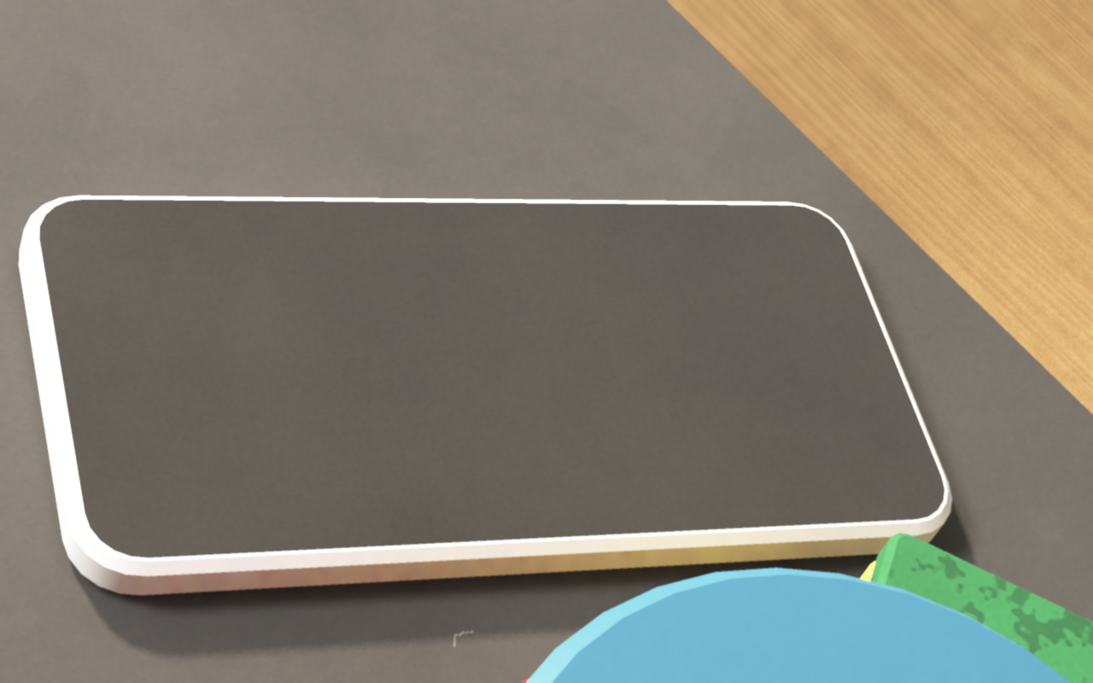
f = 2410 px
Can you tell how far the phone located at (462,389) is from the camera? around 368 millimetres
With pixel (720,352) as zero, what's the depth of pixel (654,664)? around -164 millimetres
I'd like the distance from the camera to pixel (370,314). around 371 millimetres
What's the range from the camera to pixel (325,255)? around 376 millimetres
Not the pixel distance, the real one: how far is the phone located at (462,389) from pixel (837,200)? around 97 millimetres
